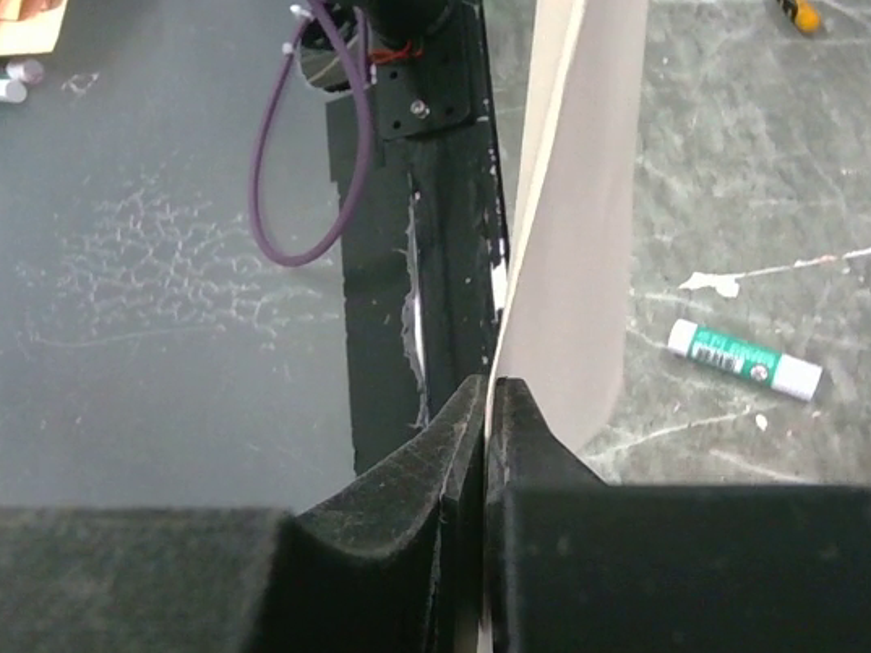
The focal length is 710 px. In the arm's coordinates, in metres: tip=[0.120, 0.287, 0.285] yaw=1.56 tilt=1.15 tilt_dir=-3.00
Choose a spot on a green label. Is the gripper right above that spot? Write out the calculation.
Green label: pixel (722, 352)
Going straight down, the gripper lands at: (666, 451)
Error right in the image ≈ 0.035 m
Error up in the image ≈ 0.052 m
Image right, in the arm's axes = (cos(yaw), sin(yaw)) = (cos(1.56), sin(1.56)) = (0.011, 1.000)
Image up, in the arm's axes = (-sin(yaw), cos(yaw)) = (-1.000, 0.011)
Move = error right × image right + error up × image up = 0.035 × (0.011, 1.000) + 0.052 × (-1.000, 0.011) = (-0.052, 0.036) m
New position = tip + move = (0.120, 0.287) + (-0.052, 0.036) = (0.068, 0.323) m
Distance to move = √((-0.052)² + 0.036²) = 0.063 m
Lined up (within 0.02 m)? 0.063 ≥ 0.02, so no
